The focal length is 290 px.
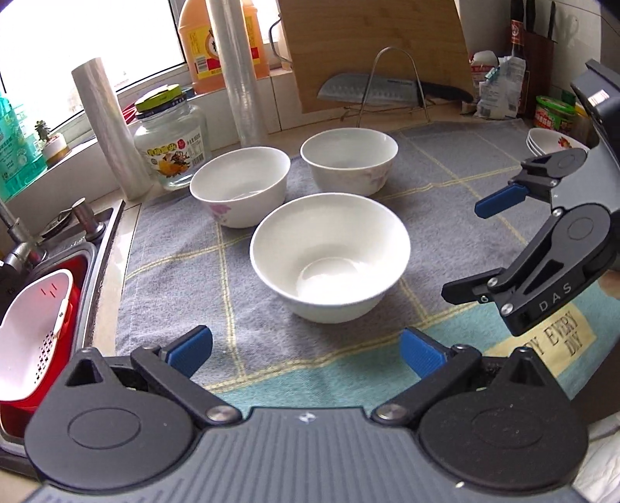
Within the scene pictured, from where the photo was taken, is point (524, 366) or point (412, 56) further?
point (412, 56)

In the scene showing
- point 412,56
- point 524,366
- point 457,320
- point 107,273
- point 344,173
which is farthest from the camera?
point 412,56

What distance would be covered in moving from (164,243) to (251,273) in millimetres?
131

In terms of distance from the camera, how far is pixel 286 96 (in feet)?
1.490

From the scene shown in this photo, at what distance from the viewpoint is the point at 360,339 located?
0.202m

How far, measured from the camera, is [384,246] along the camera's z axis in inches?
8.63

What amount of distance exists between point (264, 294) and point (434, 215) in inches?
7.61

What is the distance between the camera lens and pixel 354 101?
40.1cm

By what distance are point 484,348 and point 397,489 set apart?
0.192 metres

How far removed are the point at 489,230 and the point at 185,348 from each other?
0.967ft

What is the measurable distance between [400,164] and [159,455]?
15.44 inches

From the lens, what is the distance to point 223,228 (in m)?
0.311

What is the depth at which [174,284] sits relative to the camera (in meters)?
0.265

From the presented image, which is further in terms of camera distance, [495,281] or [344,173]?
[344,173]

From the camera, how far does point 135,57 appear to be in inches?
16.20

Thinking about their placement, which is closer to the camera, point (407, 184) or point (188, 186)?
point (407, 184)

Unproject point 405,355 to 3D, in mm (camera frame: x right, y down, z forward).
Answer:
(48, 46, 130)

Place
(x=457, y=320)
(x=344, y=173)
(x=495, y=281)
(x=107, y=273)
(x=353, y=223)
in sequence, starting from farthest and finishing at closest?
(x=107, y=273)
(x=344, y=173)
(x=353, y=223)
(x=457, y=320)
(x=495, y=281)

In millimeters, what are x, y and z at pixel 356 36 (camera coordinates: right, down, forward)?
(78, -356, 351)

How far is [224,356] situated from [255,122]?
0.342 meters

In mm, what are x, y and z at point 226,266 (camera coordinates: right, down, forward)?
(-78, 6, 272)

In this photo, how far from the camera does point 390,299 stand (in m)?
0.224

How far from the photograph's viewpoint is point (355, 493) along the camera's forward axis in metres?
0.034
